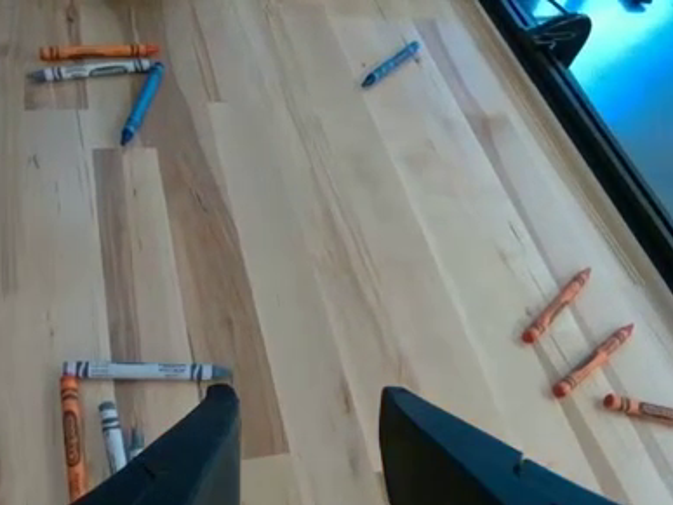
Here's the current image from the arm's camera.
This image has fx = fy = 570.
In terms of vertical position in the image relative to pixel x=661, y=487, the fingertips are further up.
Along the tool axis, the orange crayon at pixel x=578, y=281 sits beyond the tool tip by 29.0cm.
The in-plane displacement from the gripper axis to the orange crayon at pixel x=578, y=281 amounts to 21.3cm to the right and 6.5cm down.
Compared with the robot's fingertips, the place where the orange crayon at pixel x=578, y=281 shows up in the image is higher.
